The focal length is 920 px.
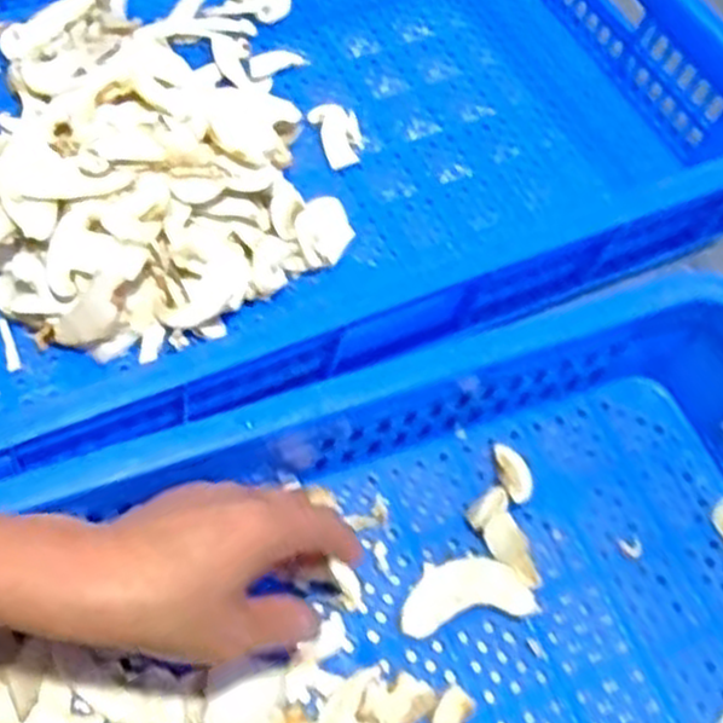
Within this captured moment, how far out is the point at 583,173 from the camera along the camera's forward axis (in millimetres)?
699

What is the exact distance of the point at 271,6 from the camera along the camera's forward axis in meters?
0.721

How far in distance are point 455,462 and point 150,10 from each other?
0.423m

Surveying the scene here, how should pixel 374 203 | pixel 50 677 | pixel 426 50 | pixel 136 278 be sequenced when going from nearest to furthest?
pixel 50 677 < pixel 136 278 < pixel 374 203 < pixel 426 50

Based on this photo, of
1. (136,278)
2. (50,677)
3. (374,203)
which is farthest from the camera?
(374,203)

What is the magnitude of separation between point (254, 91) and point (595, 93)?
270 mm

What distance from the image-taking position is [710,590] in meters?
0.560

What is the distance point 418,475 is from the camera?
564 mm

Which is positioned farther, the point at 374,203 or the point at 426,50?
the point at 426,50

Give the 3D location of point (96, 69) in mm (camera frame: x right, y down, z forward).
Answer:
(-191, -211, 632)

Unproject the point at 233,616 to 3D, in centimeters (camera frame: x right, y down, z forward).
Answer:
(-5.3, 10.2, 38.5)

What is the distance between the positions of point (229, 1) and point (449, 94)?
0.625ft

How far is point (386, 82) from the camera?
71.0cm

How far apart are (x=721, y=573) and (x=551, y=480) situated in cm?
9.9

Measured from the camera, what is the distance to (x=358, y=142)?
0.675 meters

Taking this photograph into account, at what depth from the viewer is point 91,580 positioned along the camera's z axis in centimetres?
35.2

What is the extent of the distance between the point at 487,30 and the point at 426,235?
0.222 m

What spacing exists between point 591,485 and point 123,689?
291 mm

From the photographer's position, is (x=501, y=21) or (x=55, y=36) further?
(x=501, y=21)

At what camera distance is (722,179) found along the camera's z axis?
59.1 cm

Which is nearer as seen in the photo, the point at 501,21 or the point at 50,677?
the point at 50,677

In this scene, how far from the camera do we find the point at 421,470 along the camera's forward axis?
0.565 meters

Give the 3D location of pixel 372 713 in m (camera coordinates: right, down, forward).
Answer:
(0.003, 0.171, 0.483)
